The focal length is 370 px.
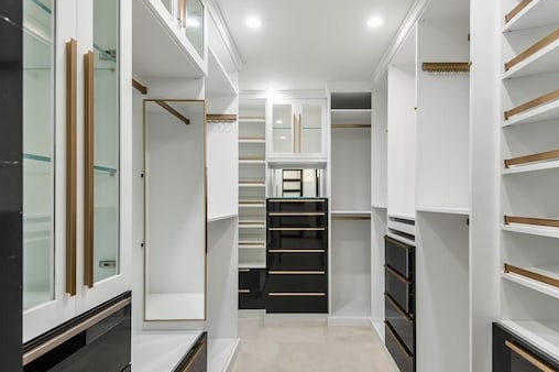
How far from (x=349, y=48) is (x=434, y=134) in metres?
1.21

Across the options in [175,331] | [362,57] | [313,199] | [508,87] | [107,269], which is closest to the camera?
[107,269]

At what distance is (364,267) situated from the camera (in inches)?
167

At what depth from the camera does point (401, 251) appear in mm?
2624

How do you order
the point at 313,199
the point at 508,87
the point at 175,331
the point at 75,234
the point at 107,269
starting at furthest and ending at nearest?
1. the point at 313,199
2. the point at 175,331
3. the point at 508,87
4. the point at 107,269
5. the point at 75,234

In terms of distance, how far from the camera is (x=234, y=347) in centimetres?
305

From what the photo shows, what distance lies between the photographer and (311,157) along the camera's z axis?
418 cm

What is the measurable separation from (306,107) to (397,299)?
2.43 m

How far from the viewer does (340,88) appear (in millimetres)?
4016

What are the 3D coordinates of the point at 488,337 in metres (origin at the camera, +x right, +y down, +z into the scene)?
(0.87, 0.63, 1.47)

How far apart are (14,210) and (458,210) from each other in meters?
1.76

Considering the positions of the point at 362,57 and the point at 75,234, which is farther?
the point at 362,57

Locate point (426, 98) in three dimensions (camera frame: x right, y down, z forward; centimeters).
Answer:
(96, -57, 237)

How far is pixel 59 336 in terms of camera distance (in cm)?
86

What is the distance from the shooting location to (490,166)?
4.89 feet

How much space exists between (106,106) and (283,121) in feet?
10.6

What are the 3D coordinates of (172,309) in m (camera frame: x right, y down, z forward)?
(-0.61, 0.71, 2.12)

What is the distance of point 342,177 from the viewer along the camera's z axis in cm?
433

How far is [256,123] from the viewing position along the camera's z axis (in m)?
4.57

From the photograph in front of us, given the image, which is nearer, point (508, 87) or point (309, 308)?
point (508, 87)

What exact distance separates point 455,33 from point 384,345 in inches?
101

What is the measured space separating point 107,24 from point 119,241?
2.14ft

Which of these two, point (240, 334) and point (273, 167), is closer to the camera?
point (240, 334)
